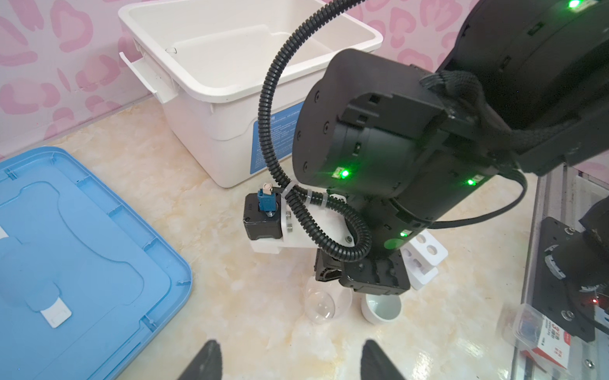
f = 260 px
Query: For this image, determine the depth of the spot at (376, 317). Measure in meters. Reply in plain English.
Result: From the lens, the spot at (376, 317) is about 0.294 m away.
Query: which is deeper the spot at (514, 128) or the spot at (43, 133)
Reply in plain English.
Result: Between the spot at (514, 128) and the spot at (43, 133), the one lying at greater depth is the spot at (43, 133).
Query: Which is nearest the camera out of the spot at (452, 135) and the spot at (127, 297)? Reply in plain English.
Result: Checking the spot at (452, 135) against the spot at (127, 297), the one with less depth is the spot at (452, 135).
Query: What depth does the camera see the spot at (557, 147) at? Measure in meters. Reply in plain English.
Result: The picture puts the spot at (557, 147) at a depth of 0.121 m.
